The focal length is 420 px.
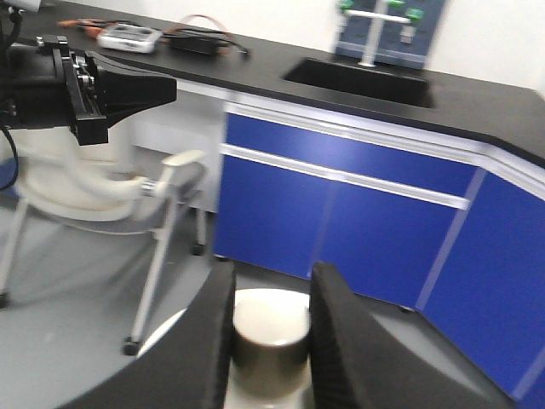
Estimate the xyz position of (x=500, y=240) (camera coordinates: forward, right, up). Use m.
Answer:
(1.143, 0.611, -0.139)

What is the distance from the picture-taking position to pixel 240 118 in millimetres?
1324

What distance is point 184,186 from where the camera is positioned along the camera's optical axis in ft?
4.099

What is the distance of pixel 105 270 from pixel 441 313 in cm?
121.6

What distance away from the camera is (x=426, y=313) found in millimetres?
1478

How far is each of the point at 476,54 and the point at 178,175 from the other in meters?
1.309

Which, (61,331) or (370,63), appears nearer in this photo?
(61,331)

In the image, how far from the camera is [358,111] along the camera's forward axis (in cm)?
119.7

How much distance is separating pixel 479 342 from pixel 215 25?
1665 millimetres

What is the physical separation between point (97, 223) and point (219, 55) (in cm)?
73.9

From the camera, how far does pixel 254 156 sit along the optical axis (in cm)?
137.3

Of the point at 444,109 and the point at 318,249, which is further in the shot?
the point at 318,249

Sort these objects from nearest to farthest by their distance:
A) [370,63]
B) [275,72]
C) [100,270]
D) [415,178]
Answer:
[415,178], [275,72], [100,270], [370,63]

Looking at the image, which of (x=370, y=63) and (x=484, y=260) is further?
(x=370, y=63)

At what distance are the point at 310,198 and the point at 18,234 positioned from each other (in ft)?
3.181

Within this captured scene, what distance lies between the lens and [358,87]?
1610mm

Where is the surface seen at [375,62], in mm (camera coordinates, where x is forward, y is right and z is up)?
(1721, 413, 525)

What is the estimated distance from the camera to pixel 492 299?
1.210 m

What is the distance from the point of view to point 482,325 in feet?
4.149

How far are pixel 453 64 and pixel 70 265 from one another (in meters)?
1.719

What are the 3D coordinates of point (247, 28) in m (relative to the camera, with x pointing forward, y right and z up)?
(1.912, -0.130, 0.741)

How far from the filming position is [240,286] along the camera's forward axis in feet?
5.234

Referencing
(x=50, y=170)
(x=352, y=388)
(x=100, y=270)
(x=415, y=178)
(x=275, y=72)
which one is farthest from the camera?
(x=100, y=270)
